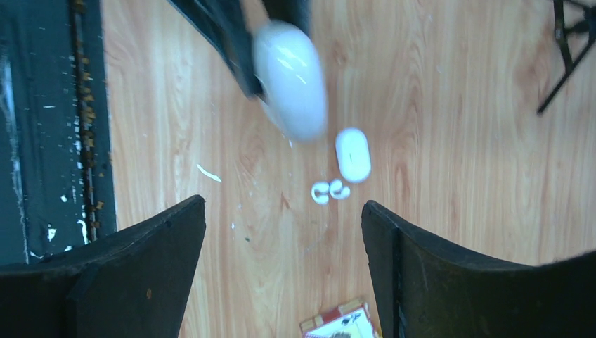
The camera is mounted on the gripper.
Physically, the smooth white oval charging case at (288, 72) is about 5cm in length.
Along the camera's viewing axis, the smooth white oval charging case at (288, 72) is 12cm out.
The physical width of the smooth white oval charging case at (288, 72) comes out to 3cm.
